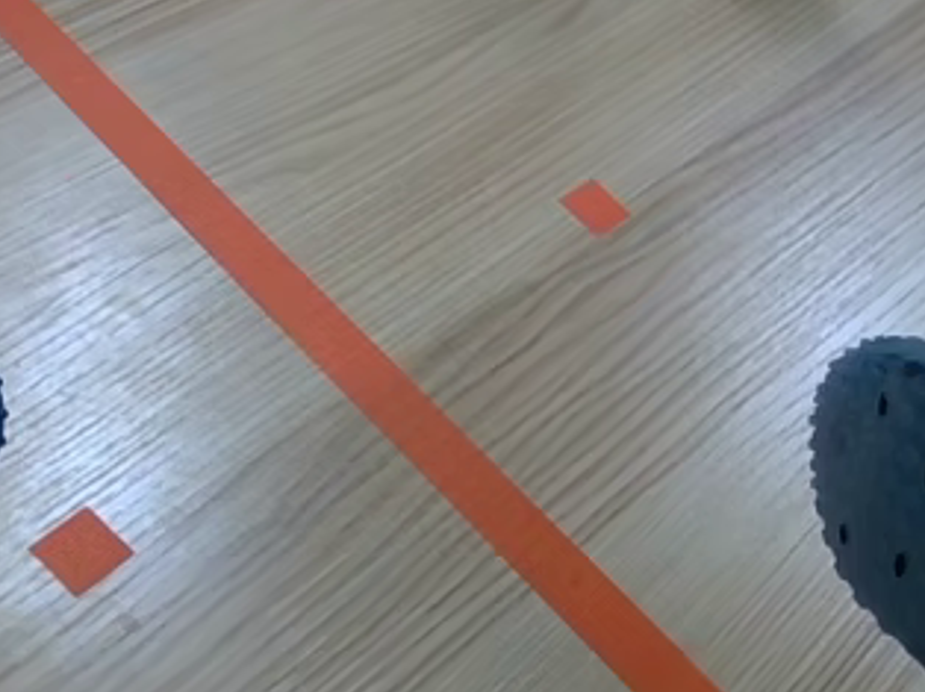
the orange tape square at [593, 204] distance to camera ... 40.8 cm
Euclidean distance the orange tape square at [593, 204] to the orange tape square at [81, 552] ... 21.5 cm
